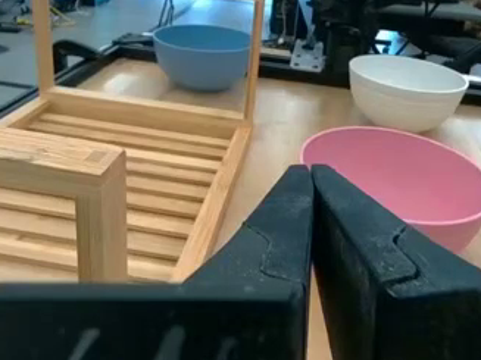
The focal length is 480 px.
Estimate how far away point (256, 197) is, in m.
0.44
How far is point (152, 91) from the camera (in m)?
0.66
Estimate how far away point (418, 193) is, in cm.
40.3
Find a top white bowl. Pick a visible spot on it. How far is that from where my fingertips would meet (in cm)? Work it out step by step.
Where the fingertips would meet: pixel (312, 195), depth: about 11.0 cm
Top white bowl: pixel (406, 90), depth: about 54.9 cm
Forward = object depth - fingertip depth = 54.9 - 11.0 = 43.9 cm
Right of the fingertips: about 15.0 cm
Down from the fingertips: about -4.4 cm
Total distance = sqrt(forward^2 + right^2 + down^2) = sqrt(43.9^2 + 15.0^2 + (-4.4)^2) = 46.6 cm
